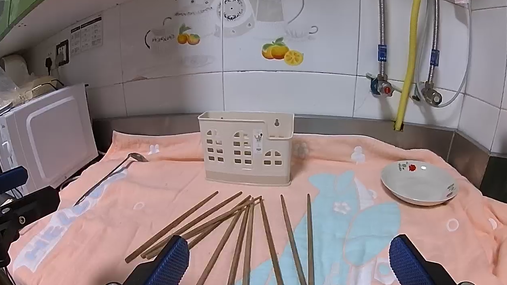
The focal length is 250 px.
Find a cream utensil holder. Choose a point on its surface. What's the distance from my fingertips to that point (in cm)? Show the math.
Where the fingertips would meet: at (289, 236), depth: about 12.9 cm
Cream utensil holder: at (246, 147), depth: about 48.9 cm
Forward = object depth - fingertip depth = 48.9 - 12.9 = 36.0 cm
Right of the fingertips: about -8.2 cm
Down from the fingertips: about -7.7 cm
Straight-line distance = sqrt(forward^2 + right^2 + down^2) = sqrt(36.0^2 + (-8.2)^2 + (-7.7)^2) = 37.7 cm
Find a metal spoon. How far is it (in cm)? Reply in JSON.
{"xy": [111, 171], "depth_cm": 50.7}
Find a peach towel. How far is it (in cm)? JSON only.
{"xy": [469, 257], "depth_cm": 30.0}
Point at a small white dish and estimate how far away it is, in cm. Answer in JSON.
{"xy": [418, 182], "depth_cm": 52.1}
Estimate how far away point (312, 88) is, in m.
0.58
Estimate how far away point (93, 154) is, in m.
0.59
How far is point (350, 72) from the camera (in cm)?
55.5
